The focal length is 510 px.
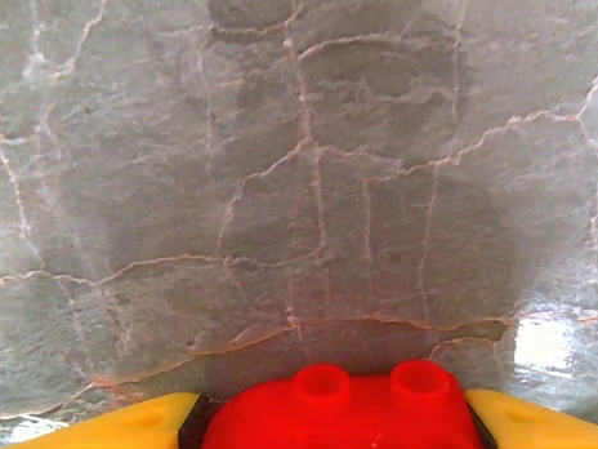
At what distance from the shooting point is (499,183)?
0.077m

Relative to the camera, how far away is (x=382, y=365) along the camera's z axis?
0.090 m

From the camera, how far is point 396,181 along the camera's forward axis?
7.8 centimetres

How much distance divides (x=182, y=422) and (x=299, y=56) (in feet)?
0.186

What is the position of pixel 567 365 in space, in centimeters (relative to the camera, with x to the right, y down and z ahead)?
(4.9, 2.6, 8.9)

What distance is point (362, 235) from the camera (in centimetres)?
8.1

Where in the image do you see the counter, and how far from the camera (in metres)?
(329, 150), 0.076 metres

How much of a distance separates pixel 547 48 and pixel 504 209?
0.080ft

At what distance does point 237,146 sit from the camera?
3.00 inches

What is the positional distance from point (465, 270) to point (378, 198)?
0.020 meters

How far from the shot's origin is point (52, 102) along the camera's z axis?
7.5 cm

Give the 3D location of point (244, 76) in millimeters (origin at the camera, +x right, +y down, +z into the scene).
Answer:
(-8, -21, 73)

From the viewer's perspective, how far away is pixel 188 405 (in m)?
0.083

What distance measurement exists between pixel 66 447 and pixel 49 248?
0.100 feet

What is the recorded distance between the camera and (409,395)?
0.075 m
